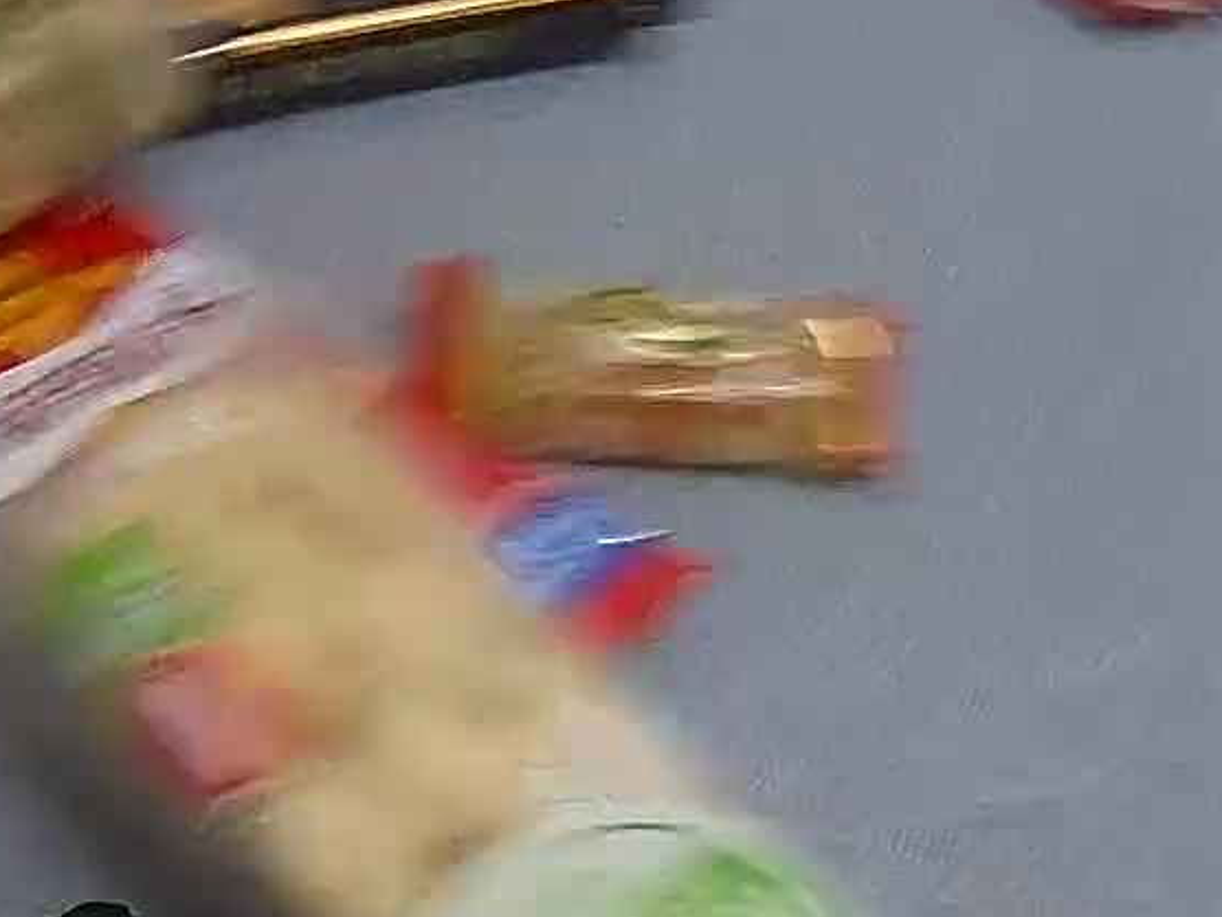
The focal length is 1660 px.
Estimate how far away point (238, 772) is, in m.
0.138
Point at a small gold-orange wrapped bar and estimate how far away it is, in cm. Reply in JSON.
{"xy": [689, 377], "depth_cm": 21.1}
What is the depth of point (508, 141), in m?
0.256
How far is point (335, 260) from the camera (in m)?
0.229
